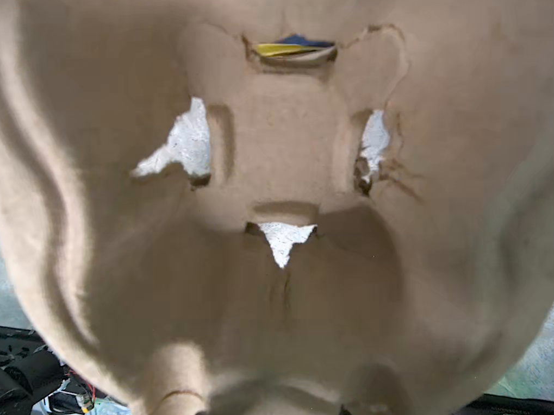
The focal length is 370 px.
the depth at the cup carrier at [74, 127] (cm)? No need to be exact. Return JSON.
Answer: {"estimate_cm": 6}
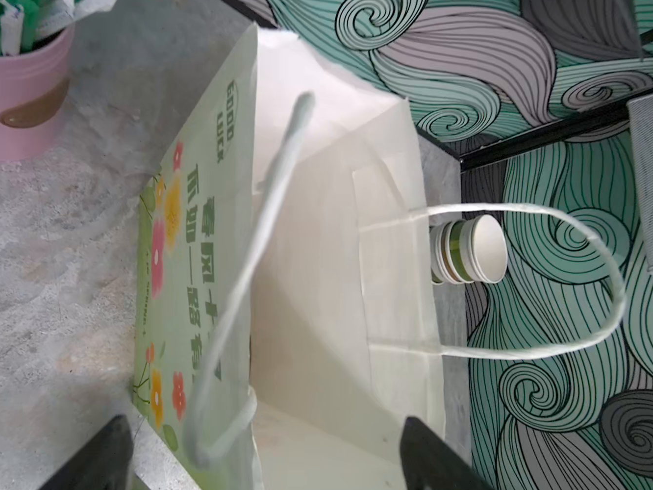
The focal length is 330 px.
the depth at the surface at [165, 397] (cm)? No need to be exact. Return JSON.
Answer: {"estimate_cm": 21}
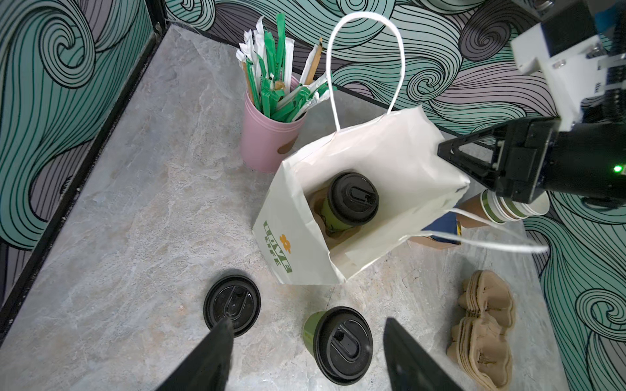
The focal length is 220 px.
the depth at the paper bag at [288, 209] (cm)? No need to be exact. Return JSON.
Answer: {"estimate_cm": 22}
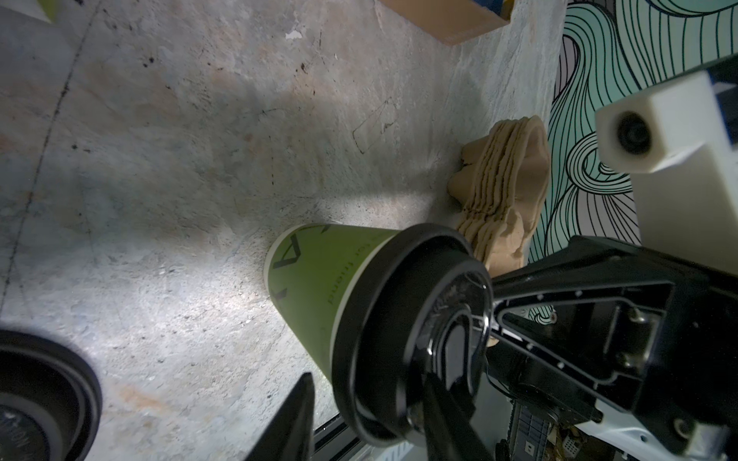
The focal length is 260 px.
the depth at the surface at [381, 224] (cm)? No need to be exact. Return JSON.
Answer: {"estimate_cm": 24}
